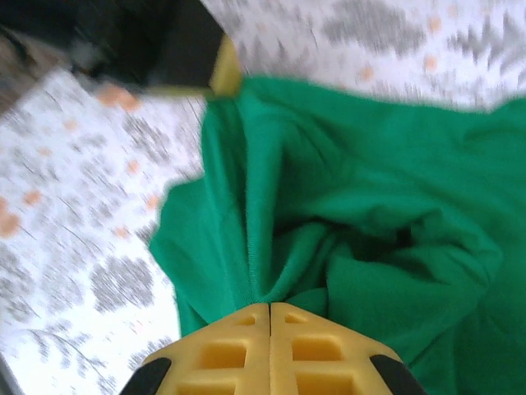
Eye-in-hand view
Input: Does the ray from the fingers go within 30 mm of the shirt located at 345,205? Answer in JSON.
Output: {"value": false}
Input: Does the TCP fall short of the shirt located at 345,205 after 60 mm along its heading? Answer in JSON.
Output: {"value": true}
